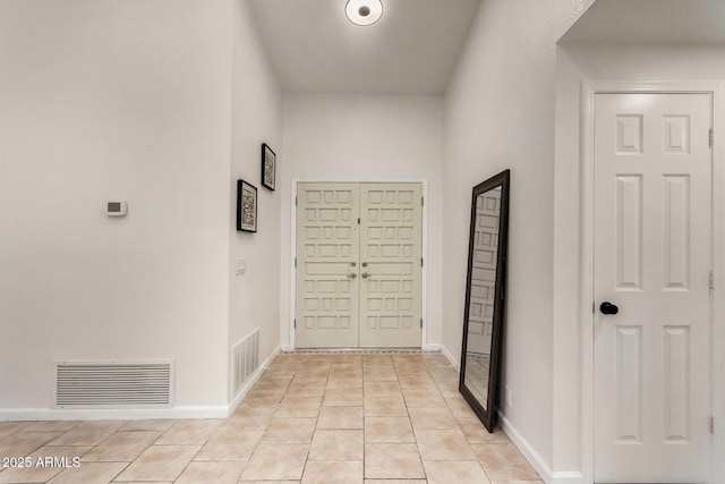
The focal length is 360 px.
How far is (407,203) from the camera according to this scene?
452 centimetres

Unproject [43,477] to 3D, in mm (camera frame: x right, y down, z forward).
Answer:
(-1706, 1260, 1914)

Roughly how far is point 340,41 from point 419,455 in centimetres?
361

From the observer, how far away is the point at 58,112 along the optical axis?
262cm

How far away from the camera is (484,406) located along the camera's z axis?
2527 mm

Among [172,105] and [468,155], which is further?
[468,155]

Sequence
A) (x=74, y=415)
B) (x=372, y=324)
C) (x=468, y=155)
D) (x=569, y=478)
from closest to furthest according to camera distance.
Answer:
(x=569, y=478) < (x=74, y=415) < (x=468, y=155) < (x=372, y=324)

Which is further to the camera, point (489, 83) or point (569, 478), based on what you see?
point (489, 83)

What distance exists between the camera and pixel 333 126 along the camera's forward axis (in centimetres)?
454

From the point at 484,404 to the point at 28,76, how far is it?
404 cm

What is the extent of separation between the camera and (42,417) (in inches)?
101

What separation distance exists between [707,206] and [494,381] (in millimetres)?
1553

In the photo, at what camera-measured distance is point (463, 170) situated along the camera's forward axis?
11.8 ft

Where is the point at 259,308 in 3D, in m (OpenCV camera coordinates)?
(-1.02, 0.66, 3.54)

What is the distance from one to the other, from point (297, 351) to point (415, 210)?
2286 millimetres

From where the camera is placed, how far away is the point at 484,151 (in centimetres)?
298

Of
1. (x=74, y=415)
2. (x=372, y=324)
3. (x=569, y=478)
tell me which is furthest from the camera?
(x=372, y=324)

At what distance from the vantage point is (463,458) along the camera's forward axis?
6.86ft

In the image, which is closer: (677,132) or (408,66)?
(677,132)

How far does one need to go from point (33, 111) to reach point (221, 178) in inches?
56.7

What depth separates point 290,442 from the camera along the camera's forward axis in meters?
2.27

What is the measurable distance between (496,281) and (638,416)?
1024mm

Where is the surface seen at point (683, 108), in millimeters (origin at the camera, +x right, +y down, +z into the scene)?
(1699, -707, 1894)
